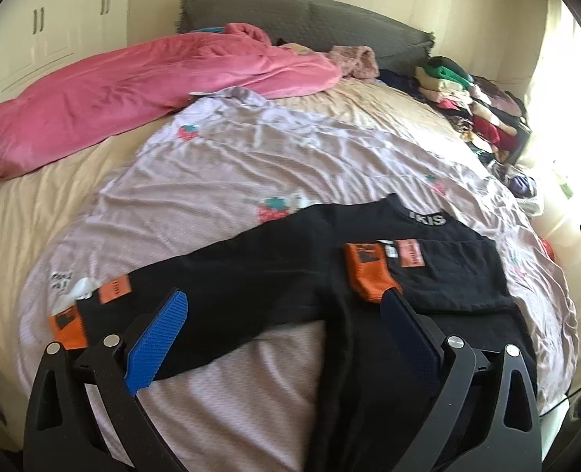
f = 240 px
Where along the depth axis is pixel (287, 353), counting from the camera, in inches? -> 8.1
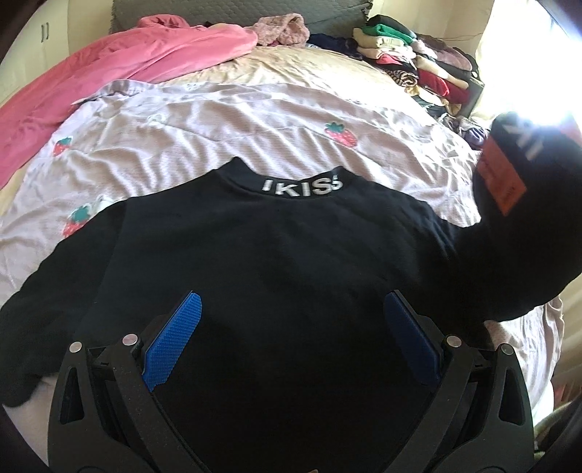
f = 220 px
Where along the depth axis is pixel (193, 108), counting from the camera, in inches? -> 11.9
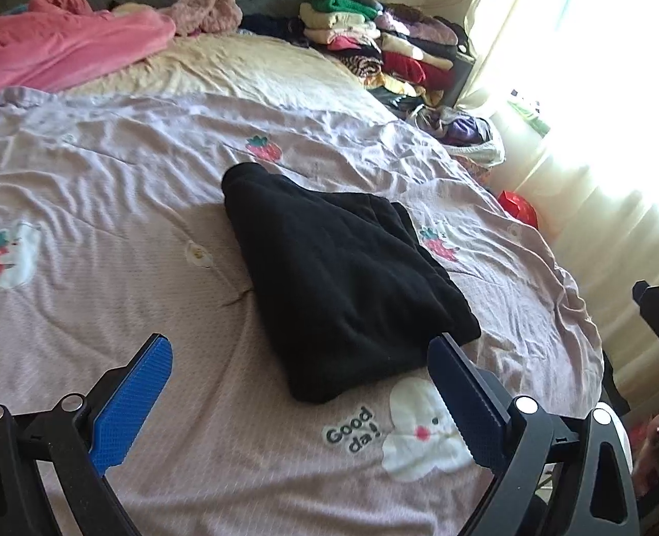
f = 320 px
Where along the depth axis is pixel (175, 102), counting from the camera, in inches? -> 18.5
